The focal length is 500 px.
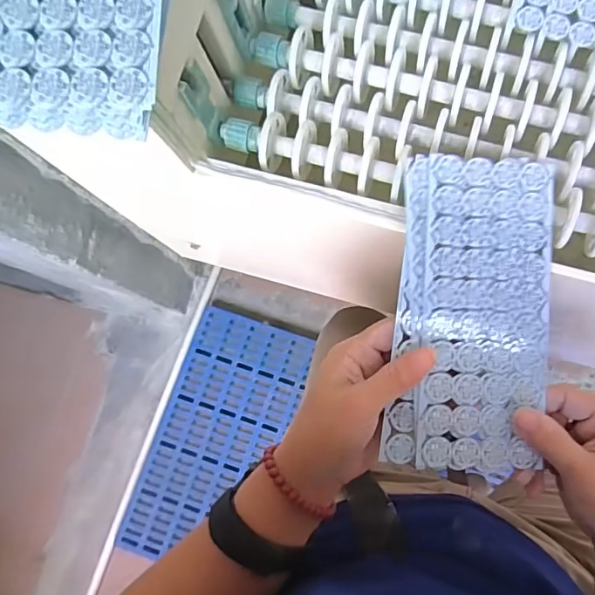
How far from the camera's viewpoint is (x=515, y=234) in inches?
12.16

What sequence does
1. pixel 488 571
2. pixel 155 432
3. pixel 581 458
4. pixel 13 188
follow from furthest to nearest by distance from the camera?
pixel 155 432 > pixel 13 188 > pixel 488 571 > pixel 581 458

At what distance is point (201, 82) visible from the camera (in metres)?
0.347

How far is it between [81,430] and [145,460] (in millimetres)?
304

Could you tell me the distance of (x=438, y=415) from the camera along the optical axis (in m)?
0.296

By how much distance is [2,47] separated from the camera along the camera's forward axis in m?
0.282

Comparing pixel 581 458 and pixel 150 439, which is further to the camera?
pixel 150 439

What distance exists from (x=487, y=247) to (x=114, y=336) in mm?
1218

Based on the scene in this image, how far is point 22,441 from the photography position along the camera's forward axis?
1510mm

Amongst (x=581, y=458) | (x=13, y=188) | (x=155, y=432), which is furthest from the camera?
(x=155, y=432)

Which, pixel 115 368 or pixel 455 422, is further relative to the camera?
pixel 115 368

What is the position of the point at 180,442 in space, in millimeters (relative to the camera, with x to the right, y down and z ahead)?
(-271, 367, 1261)

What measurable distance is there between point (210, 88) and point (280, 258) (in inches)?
11.14

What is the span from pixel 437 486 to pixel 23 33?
445 millimetres

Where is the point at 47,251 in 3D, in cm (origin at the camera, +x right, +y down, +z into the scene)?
(-36.6, -6.0, 85.0)

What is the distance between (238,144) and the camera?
38.1 centimetres

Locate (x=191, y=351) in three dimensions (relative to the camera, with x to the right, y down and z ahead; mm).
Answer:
(-248, 147, 1311)

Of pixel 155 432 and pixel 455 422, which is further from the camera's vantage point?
pixel 155 432

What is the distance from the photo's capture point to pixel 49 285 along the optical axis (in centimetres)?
141.8

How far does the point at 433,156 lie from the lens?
1.055 ft

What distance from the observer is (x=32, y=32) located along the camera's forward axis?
282mm

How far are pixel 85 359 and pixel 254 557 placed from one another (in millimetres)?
1319

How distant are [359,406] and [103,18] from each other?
9.27 inches
